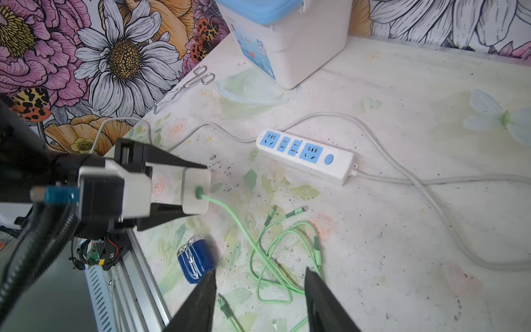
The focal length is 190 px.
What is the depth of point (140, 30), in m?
0.568
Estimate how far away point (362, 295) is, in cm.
25.8
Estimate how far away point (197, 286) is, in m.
0.081
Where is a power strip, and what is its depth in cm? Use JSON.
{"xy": [327, 161], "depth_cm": 32.7}
